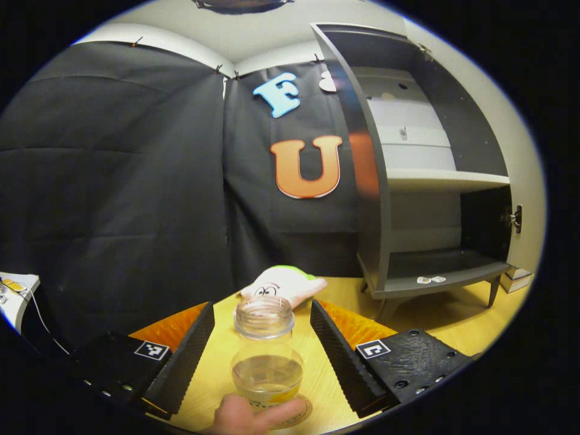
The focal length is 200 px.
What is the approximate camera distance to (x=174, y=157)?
62.9 cm

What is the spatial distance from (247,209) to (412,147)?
0.67 meters

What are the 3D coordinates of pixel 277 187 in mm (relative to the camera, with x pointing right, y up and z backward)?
(-50, 136, -755)

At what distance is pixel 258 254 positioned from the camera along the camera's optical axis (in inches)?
30.45

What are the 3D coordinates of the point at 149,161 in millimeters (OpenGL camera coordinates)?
(-524, 250, -553)

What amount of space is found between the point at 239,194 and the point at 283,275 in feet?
1.64

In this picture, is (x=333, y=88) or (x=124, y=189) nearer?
(x=124, y=189)

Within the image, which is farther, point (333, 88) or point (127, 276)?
point (333, 88)

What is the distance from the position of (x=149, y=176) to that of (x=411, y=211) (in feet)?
2.88

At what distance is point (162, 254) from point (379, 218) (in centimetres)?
70.3

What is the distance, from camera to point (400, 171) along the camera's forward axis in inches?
9.49

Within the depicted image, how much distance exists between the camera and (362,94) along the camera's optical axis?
23.8cm

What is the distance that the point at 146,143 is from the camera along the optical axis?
533 millimetres

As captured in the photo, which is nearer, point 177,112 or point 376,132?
point 376,132

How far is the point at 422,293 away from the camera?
23.2 cm

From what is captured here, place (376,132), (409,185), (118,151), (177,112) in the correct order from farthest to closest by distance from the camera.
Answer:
(177,112) > (118,151) > (409,185) > (376,132)

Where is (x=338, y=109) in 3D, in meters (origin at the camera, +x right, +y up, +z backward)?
(0.230, 0.536, -0.703)

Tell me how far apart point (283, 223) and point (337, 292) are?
1.159 ft

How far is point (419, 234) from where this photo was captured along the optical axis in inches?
17.64

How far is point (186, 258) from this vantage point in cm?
65.6

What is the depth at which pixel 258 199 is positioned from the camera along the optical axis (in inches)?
30.27

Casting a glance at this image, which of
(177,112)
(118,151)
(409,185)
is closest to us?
(409,185)

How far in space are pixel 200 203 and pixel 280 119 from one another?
0.56m
